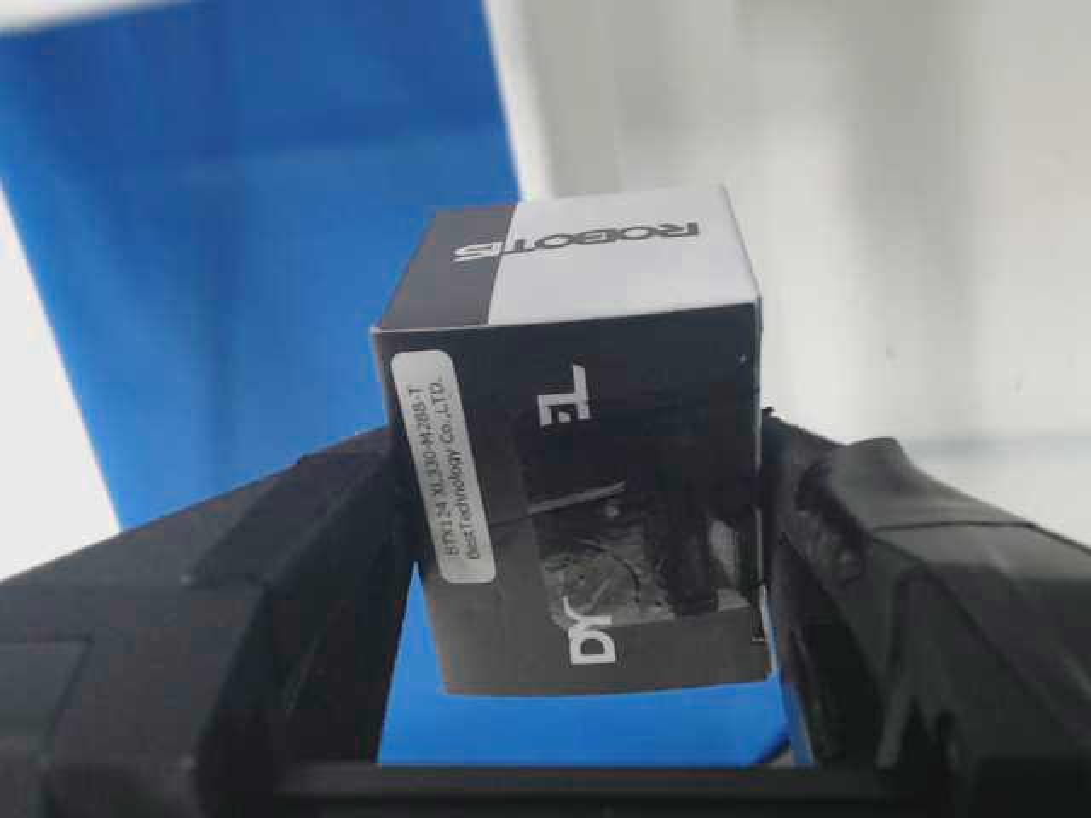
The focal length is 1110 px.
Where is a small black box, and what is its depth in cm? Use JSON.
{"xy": [566, 341], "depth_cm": 13.3}
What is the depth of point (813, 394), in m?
0.354
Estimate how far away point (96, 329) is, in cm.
39.1
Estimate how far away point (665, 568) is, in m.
0.150
